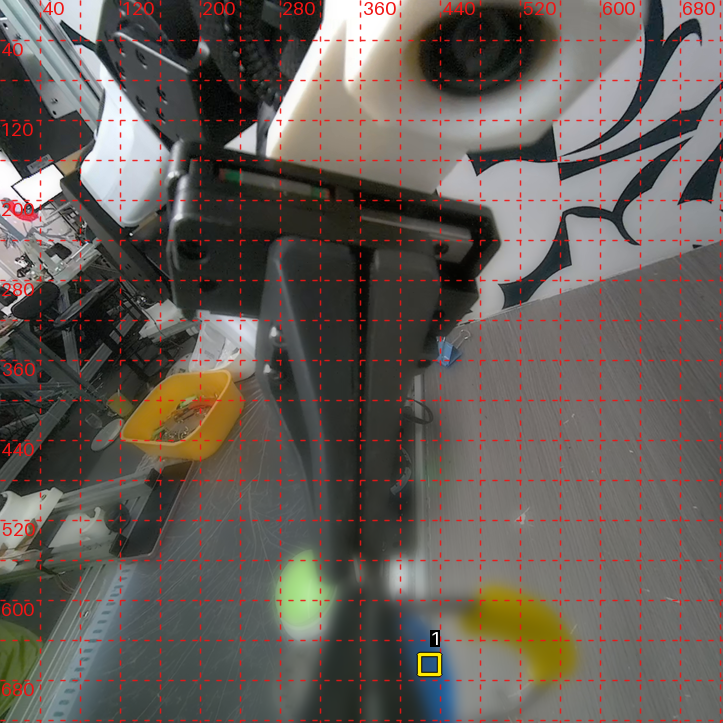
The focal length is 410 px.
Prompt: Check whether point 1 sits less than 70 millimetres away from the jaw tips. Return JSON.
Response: {"result": true}

